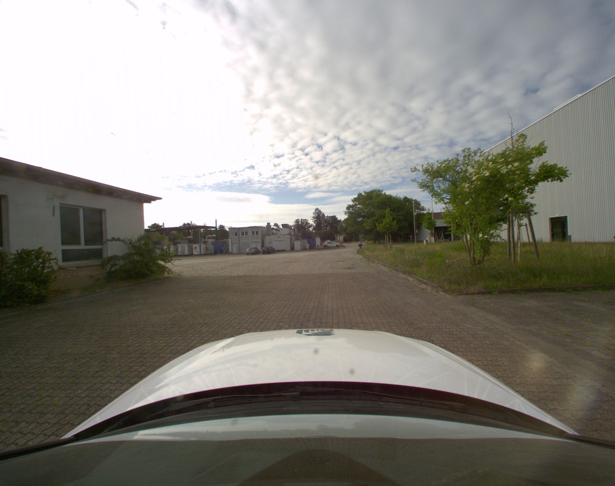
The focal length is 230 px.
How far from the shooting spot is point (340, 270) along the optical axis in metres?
12.0

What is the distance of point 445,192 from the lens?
7.55 metres

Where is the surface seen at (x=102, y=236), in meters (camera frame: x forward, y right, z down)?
(10.07, -9.17, -0.21)

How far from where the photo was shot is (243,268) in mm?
15086

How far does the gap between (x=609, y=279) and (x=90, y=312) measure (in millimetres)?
12888

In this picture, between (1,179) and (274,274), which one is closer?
(1,179)

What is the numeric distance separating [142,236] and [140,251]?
5.02 feet

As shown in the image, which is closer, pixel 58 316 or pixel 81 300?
pixel 58 316

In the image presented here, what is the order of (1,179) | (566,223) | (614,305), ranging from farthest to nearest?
1. (566,223)
2. (1,179)
3. (614,305)

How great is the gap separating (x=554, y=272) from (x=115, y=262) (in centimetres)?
1594

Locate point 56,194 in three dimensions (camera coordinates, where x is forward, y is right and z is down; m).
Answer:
(8.20, -9.11, -1.64)

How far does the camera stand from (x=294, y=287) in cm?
786

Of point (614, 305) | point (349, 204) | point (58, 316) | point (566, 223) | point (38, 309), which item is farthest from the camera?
point (349, 204)

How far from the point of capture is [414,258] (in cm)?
1018

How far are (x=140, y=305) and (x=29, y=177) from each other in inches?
232

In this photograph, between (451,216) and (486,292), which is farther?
(451,216)

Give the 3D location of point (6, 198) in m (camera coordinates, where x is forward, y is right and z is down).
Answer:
(7.02, -9.31, -1.31)

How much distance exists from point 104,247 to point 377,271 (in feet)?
40.1

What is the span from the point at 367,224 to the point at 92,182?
5961 cm

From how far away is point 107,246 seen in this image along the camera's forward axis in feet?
32.8

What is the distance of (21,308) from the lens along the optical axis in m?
6.02

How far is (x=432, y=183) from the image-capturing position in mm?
8249

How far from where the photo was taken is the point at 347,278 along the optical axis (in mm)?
9233
